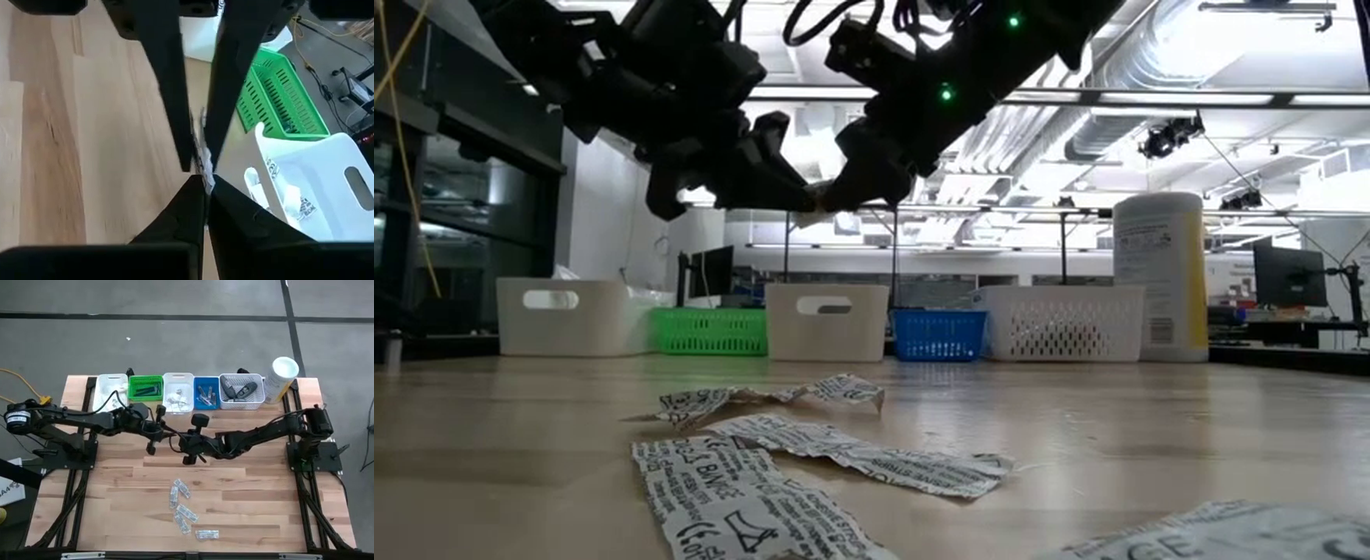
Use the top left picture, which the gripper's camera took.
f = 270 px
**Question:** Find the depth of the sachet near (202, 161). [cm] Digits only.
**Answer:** 10.2

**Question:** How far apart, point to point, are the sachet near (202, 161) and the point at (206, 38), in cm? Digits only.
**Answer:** 29.7

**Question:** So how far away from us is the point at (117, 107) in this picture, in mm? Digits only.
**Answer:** 280

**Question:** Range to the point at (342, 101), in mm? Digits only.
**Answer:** 3036

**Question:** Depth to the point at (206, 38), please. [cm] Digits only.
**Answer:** 36.2

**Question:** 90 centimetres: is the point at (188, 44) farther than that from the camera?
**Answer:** No

